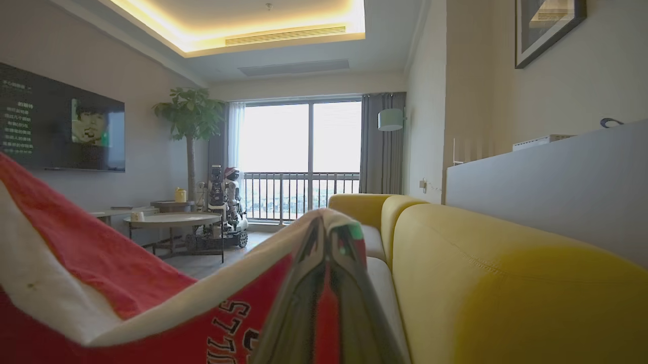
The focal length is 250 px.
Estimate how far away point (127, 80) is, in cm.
266.2
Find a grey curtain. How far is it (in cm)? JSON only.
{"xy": [382, 146], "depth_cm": 366.1}
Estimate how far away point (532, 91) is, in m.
1.149
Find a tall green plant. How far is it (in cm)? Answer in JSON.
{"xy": [191, 116], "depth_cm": 320.5}
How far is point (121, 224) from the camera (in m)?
2.237
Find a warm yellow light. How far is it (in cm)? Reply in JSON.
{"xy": [238, 25], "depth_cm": 280.2}
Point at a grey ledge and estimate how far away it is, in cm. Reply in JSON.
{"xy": [557, 176], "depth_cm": 60.8}
